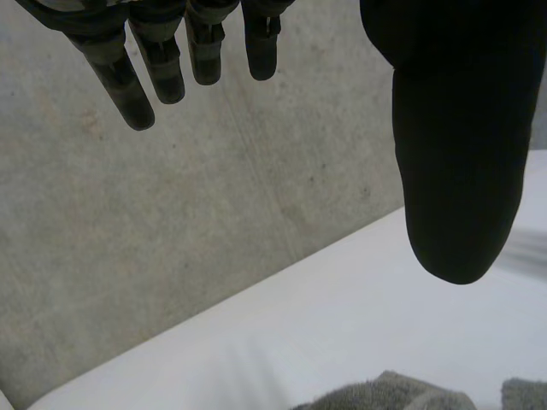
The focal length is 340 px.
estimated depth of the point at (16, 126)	21.2 inches.
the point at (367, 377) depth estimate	14.1 inches.
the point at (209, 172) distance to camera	25.5 inches.
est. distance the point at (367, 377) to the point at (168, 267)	16.5 inches.
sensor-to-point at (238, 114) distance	25.7 inches.
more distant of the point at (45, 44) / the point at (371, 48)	The point at (371, 48).
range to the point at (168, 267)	25.2 inches.
